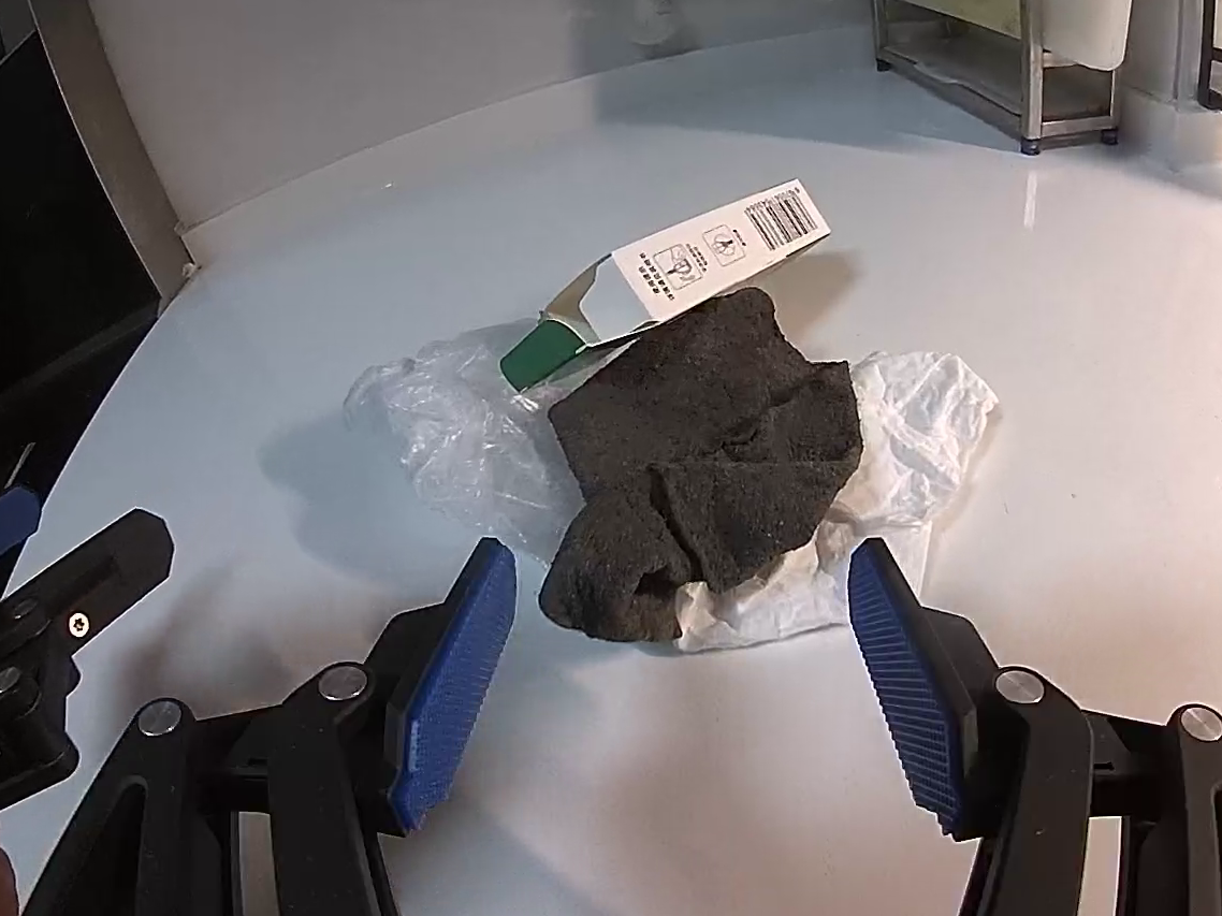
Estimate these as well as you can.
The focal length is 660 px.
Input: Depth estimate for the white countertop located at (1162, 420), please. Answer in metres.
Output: Its depth is about 0.185 metres.
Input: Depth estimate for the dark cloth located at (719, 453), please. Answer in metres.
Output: Its depth is about 0.178 metres.
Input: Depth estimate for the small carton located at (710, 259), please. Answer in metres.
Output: Its depth is about 0.202 metres.
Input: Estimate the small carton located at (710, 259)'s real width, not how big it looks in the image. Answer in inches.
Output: Maybe 1.0 inches.
